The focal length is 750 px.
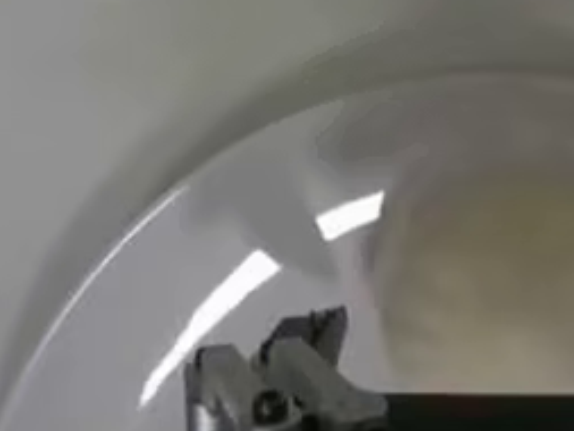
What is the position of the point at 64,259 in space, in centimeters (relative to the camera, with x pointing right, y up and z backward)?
(-7.0, -1.4, -27.0)

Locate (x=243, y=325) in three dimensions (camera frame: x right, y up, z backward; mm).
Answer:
(-12, -35, -254)

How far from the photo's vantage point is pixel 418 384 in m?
0.251

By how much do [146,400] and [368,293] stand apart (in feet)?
0.249

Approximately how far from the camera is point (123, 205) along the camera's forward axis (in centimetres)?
26.7

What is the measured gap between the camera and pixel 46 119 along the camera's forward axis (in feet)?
0.883

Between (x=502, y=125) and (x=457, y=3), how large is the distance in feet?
0.159

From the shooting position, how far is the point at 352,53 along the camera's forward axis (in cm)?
25.6

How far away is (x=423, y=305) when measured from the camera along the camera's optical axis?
24.5 centimetres

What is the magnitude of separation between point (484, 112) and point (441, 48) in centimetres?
3.2

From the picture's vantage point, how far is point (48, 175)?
26.9 cm

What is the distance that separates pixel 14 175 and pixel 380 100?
0.123 m

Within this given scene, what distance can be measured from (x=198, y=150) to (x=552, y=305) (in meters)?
0.129

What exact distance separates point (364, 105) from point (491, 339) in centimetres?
8.7

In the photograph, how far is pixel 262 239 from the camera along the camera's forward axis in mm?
248

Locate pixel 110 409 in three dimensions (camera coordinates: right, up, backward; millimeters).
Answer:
(-52, -59, -253)

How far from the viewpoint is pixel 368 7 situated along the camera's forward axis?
255mm

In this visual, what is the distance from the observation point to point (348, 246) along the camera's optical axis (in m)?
0.248

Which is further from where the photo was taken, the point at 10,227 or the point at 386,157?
the point at 10,227

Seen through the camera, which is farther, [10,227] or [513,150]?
[10,227]
